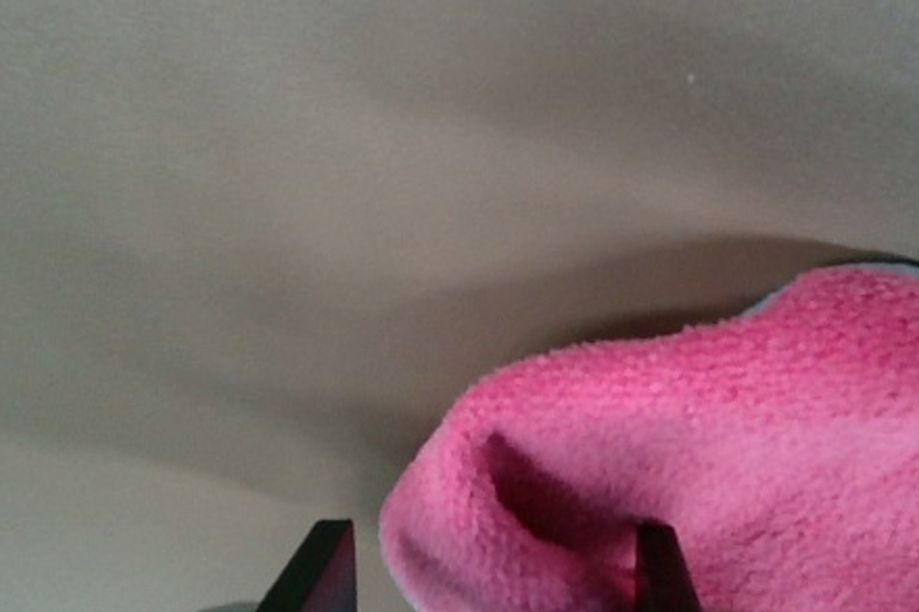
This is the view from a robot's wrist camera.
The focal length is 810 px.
gap fingertips the towel located at (863, 456) (inches): 2.9
